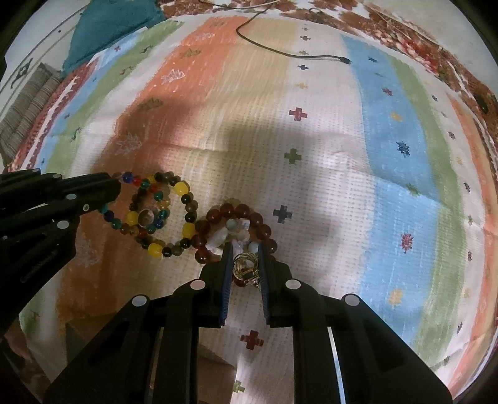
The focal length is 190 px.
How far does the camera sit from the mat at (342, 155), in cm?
17.2 centimeters

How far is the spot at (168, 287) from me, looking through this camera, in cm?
14.7 centimeters

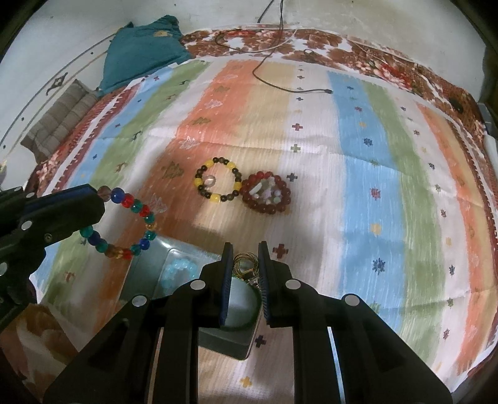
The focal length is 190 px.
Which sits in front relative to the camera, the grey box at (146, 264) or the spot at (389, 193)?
the grey box at (146, 264)

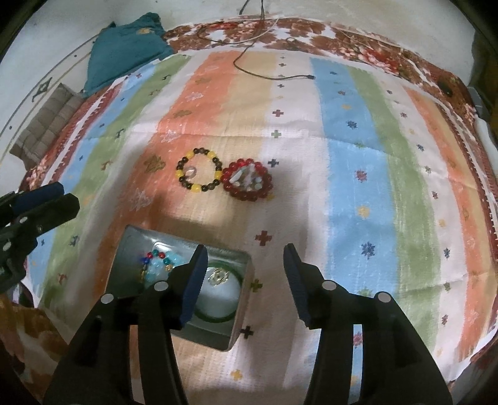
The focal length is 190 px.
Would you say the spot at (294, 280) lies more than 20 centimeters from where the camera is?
no

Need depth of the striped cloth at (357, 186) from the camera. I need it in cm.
24.9 centimeters

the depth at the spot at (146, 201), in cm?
25.7 centimeters

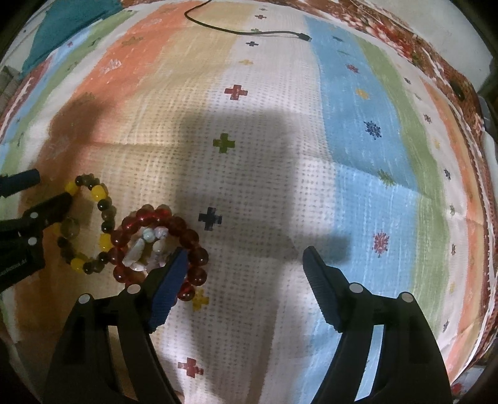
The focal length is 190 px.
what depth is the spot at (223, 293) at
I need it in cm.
11.3 centimeters

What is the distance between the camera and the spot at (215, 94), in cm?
15.0 centimeters

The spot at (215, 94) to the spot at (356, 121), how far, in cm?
14.0 centimeters

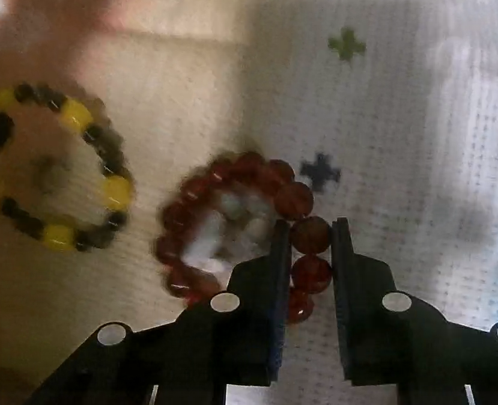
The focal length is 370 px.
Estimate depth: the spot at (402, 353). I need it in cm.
6.8 centimeters

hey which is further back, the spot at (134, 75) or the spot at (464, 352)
the spot at (134, 75)

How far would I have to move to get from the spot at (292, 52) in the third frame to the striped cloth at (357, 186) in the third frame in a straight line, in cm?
50.1 centimeters

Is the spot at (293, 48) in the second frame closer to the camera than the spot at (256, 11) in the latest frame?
no

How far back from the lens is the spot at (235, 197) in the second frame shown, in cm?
27.2 centimeters

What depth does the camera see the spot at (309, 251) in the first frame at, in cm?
15.1 centimeters

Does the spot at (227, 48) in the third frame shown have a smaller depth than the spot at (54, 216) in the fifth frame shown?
no

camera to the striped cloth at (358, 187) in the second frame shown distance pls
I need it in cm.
26.1 centimeters

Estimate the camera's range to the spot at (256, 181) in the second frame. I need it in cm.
28.2 centimeters

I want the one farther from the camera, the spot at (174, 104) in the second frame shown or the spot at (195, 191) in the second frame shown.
the spot at (174, 104) in the second frame shown

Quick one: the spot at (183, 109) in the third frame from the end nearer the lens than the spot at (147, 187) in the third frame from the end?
no

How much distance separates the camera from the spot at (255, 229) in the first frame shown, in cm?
15.7 centimeters

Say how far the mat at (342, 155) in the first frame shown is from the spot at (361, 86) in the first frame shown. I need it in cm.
15.0 centimeters

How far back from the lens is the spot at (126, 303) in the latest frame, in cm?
14.7 centimeters

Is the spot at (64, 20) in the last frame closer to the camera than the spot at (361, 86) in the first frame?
yes

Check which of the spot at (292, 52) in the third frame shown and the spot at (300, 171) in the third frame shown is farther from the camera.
the spot at (292, 52) in the third frame shown

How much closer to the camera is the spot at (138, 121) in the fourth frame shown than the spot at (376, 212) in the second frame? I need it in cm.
10.3 centimeters

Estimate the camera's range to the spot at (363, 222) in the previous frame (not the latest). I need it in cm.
13.2 centimeters

